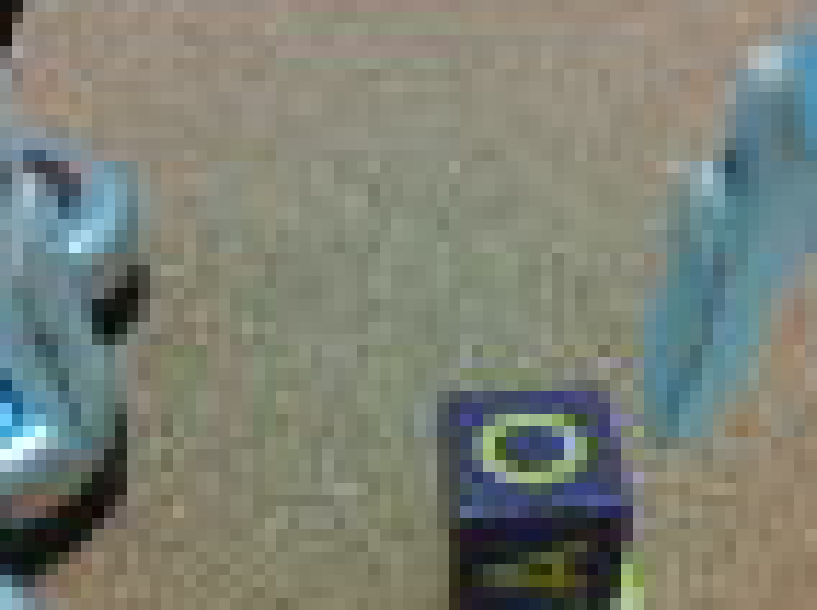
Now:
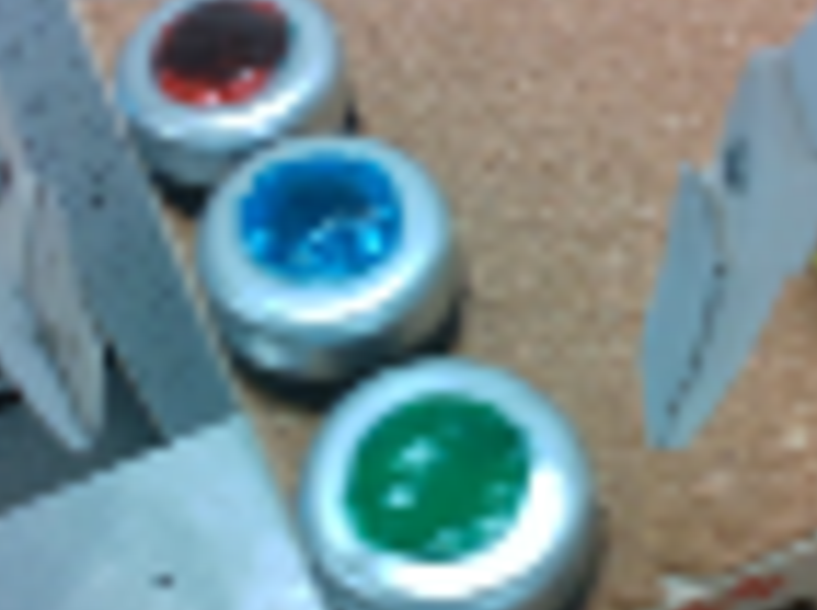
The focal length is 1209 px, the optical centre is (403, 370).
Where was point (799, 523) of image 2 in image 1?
out of view
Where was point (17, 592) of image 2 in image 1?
out of view
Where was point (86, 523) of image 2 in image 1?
out of view
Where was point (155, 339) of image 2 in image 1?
hidden
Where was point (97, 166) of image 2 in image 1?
hidden
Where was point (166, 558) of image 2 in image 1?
out of view
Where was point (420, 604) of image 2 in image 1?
out of view
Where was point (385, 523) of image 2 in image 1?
out of view
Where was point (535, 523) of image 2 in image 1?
out of view
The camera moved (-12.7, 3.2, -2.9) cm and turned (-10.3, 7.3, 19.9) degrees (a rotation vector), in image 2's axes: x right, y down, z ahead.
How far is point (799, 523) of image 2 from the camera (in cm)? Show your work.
Same point in image 1: out of view, so can't triangulate
Estimated depth ≈ 29.2 cm
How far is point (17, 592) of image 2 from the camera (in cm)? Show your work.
Same point in image 1: out of view, so can't triangulate
Estimated depth ≈ 80.3 cm
